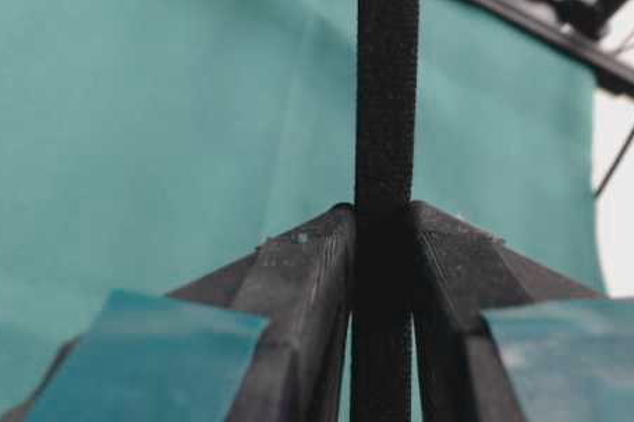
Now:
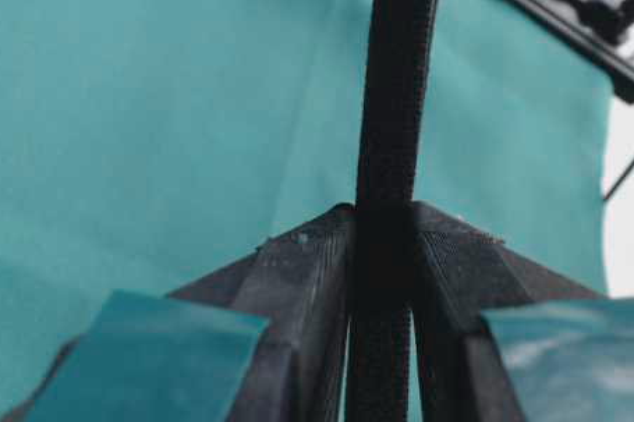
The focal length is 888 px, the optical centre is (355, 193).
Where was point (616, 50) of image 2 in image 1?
[598, 45]
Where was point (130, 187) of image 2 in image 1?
[114, 235]
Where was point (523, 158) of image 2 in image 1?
[508, 163]
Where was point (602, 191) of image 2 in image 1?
[592, 187]
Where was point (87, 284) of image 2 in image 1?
[78, 334]
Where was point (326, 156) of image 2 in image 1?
[308, 184]
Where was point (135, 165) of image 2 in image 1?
[118, 213]
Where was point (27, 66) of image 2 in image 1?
[5, 129]
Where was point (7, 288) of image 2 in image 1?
[0, 346]
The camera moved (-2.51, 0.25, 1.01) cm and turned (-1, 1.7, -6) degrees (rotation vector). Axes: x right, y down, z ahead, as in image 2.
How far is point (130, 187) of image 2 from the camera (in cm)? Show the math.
Match in image 1: (114, 235)
Lens distortion: small
With the camera's turn undone = (114, 235) rotated by (1, -1.7, 6) degrees = (83, 193)
Parallax in x = 83 - 130 = -47 px
Pixels from centre = 83 - 355 = -272 px
Depth = (focal length · move right - pixels from centre · move ahead) / parallax = (888 · (-2.51) - (-272) · 1.01) / (-47) = (-2228.88 - (-274.72)) / (-47) = -1954.16 / (-47) = 41.6 cm
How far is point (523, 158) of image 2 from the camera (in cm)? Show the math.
Match in image 1: (508, 163)
Lens distortion: small
With the camera's turn undone = (508, 163) rotated by (1, -1.7, 6) degrees = (484, 162)
Parallax in x = 484 - 523 = -39 px
Pixels from centre = 484 - 355 = 129 px
Depth = (focal length · move right - pixels from centre · move ahead) / parallax = (888 · (-2.51) - 129 · 1.01) / (-39) = (-2228.88 - 130.29) / (-39) = -2359.17 / (-39) = 60.5 cm
